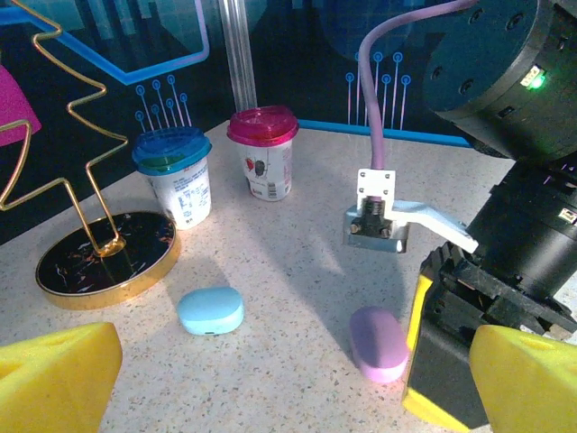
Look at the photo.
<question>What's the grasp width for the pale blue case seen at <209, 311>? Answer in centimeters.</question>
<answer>4.1 cm</answer>
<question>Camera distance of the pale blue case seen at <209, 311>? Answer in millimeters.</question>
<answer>305 mm</answer>
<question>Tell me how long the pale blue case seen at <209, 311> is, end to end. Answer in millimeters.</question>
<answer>58 mm</answer>
